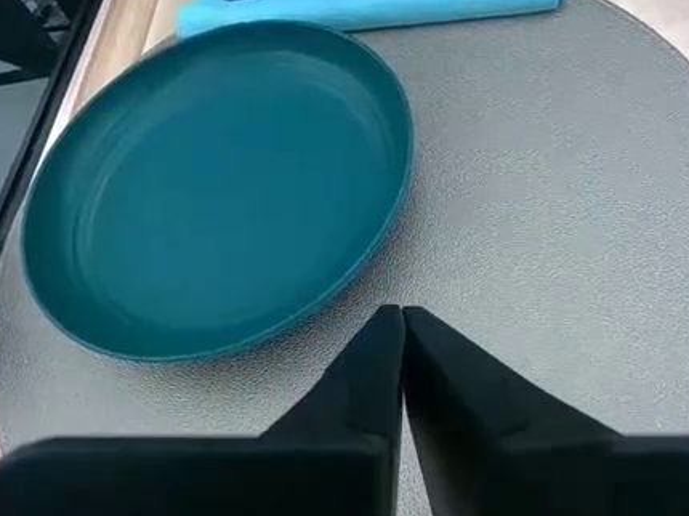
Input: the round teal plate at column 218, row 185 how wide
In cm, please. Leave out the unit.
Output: 19.4
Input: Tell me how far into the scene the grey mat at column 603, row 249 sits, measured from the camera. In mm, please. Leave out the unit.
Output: 217
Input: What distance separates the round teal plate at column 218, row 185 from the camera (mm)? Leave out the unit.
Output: 273
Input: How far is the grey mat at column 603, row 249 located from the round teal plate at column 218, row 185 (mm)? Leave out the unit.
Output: 187
